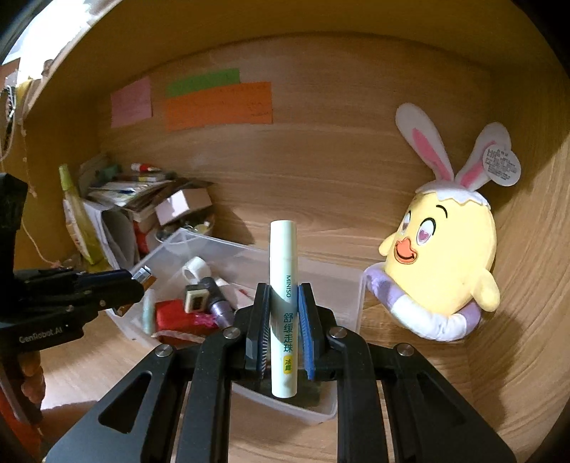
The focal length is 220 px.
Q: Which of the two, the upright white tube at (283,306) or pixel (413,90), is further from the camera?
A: Pixel (413,90)
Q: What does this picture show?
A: A gripper with dark fingers is at a white tube standing upright over a clear bin of assorted items on a wooden surface.
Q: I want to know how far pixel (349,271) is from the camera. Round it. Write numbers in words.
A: Twenty-three centimetres
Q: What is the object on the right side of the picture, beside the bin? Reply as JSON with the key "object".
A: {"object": "yellow plush chick with bunny ears"}
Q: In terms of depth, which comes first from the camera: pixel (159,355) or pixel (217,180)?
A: Pixel (159,355)
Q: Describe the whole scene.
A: A clear bin holding assorted items, some of them red and black, sits on a wooden surface, with dark gripper fingers reaching in from the bottom around an upright white tube. A plush toy is to the right of the bin, and a cluttered pile of items is behind it to the left. Pink, green and orange pieces of paper lie near the top, and part of a person's hand and another dark device show at the left edge.
